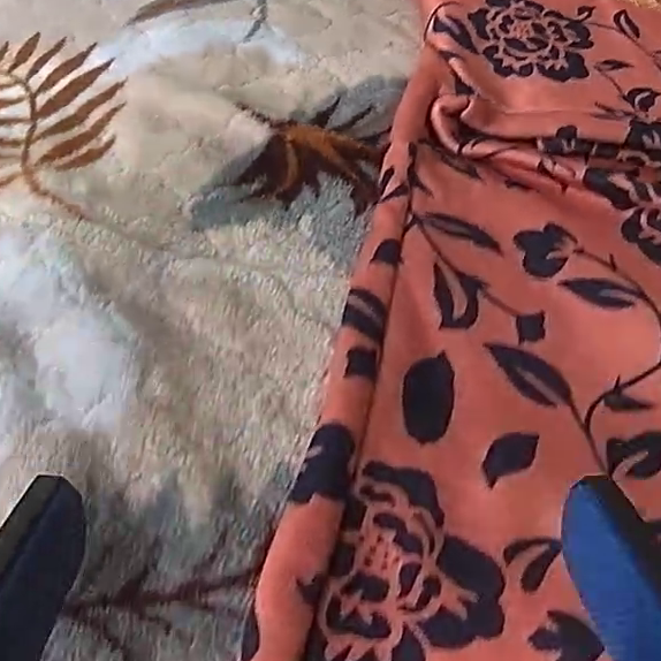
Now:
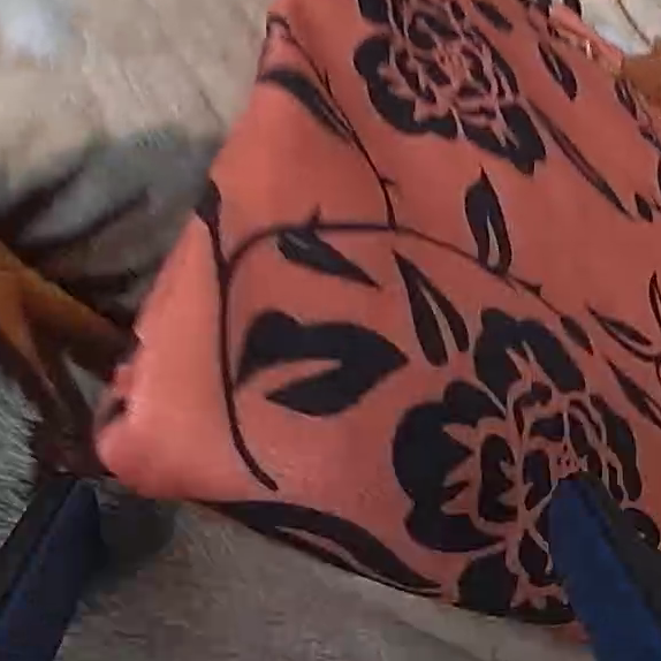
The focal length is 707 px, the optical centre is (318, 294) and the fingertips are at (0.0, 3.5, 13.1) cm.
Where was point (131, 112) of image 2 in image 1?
[352, 76]
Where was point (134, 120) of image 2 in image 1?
[354, 79]
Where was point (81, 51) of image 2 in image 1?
[316, 59]
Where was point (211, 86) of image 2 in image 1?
[387, 59]
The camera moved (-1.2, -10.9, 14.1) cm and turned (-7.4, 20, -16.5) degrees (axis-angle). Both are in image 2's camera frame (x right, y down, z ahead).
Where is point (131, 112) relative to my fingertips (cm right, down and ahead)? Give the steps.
Match in image 1: (352, 76)
Lens distortion: small
With the camera's turn undone = (352, 76) rotated by (7.4, -20, 16.5) degrees = (179, -53)
Shift in y = -53 - 112 = -165 px
Pixels from centre = -53 - 294 = -347 px
Depth = (focal length * move down - pixels from centre * move ahead) / shift = (707 * (-10.9) - (-347) * 14.1) / (-165) = (-7706.3 - (-4892.7)) / (-165) = -2813.6 / (-165) = 17.1 cm
Right of the camera ~ -4.7 cm
Down from the camera ~ -4.6 cm
Offset = (right, down, depth) - fingertips = (-4.7, -4.6, 17.1) - (0.0, 3.5, 13.1) = (-4.7, -8.1, 4.0) cm
Between the fingers? no
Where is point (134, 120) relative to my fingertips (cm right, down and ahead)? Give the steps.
Match in image 1: (354, 79)
Lens distortion: small
With the camera's turn undone = (354, 79) rotated by (7.4, -20, 16.5) degrees = (180, -49)
Shift in y = -49 - 120 = -169 px
Pixels from centre = -49 - 294 = -343 px
Depth = (focal length * move down - pixels from centre * move ahead) / shift = (707 * (-10.9) - (-343) * 14.1) / (-169) = (-7706.3 - (-4836.3)) / (-169) = -2870 / (-169) = 17.0 cm
Right of the camera ~ -4.6 cm
Down from the camera ~ -4.4 cm
Offset = (right, down, depth) - fingertips = (-4.6, -4.4, 17.0) - (0.0, 3.5, 13.1) = (-4.6, -7.9, 3.9) cm
Between the fingers? no
